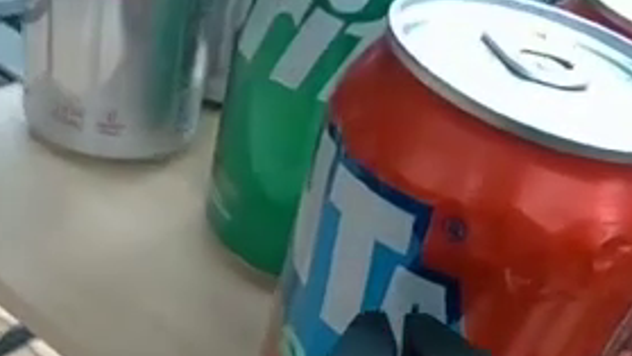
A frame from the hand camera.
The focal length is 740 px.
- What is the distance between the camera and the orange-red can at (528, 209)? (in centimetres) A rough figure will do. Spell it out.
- Ten centimetres
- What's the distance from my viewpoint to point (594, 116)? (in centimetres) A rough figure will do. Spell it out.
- Eleven centimetres
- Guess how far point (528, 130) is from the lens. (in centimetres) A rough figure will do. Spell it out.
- Ten centimetres
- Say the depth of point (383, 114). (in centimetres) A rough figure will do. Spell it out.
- Eleven centimetres
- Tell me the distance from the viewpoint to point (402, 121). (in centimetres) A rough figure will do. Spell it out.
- Eleven centimetres
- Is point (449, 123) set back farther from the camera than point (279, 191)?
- No
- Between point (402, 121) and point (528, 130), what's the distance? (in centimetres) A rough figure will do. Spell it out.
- Two centimetres
